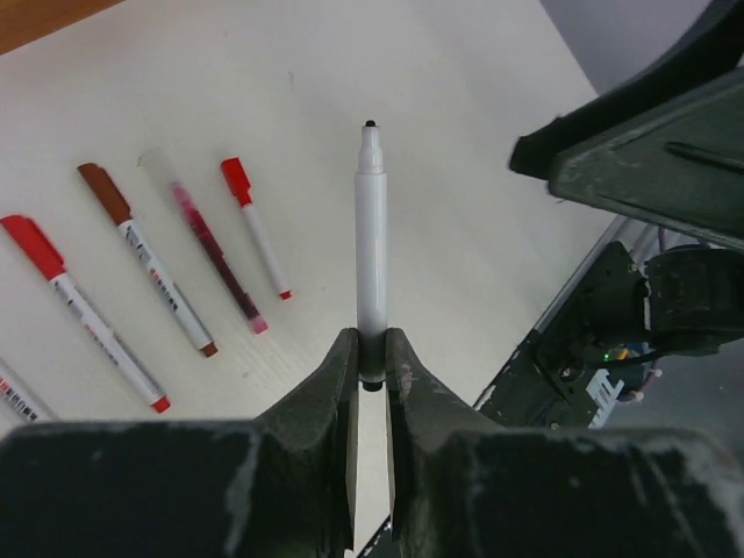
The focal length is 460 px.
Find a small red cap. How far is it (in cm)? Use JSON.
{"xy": [21, 227], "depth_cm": 25.3}
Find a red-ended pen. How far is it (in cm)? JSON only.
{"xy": [154, 162], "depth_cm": 30.2}
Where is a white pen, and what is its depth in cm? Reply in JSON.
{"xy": [370, 180], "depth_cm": 12.2}
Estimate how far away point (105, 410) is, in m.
0.264
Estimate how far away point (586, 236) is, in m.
0.505
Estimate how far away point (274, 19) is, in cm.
36.7
